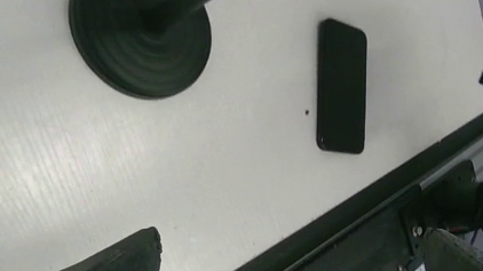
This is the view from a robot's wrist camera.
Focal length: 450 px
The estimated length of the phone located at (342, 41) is 14.4 cm.
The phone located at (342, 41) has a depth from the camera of 50.3 cm.
